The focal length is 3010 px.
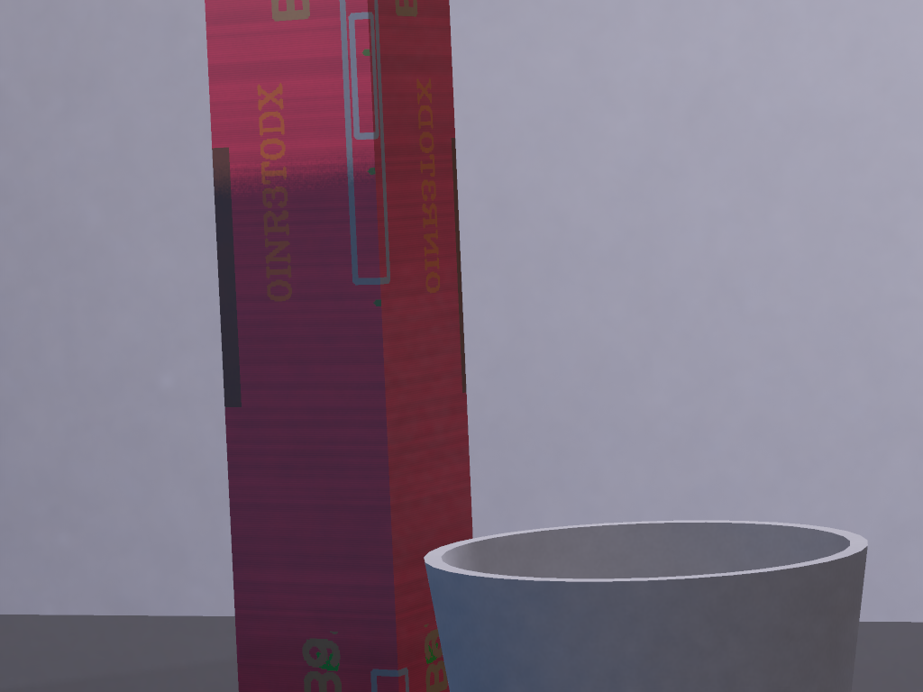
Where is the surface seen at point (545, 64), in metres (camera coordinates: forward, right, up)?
(3.145, 0.088, 0.294)

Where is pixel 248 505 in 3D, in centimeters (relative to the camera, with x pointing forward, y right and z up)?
(71.7, -5.1, -3.8)

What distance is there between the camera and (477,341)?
320.1 centimetres

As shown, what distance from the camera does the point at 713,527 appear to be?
551mm

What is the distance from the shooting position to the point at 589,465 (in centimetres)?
315.9

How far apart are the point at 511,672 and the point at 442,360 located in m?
0.232

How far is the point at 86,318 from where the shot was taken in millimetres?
3397

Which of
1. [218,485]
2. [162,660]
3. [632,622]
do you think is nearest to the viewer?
[632,622]

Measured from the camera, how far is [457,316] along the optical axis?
727 mm

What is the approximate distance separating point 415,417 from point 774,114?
2.374m

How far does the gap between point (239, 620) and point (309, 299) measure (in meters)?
0.080

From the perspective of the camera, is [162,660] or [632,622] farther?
[162,660]

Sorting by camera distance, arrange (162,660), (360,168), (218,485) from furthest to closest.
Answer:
(218,485)
(162,660)
(360,168)

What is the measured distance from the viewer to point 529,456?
3.186 meters

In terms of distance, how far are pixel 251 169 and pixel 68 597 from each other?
9.099ft

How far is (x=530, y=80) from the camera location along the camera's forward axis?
3.153 m

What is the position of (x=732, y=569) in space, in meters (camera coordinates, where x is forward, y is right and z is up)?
(0.549, 0.049, -0.041)

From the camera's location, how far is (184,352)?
334.8cm

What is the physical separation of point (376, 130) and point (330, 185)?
1.7 centimetres

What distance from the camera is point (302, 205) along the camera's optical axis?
2.307 ft

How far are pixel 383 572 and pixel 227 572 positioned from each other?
266.5cm
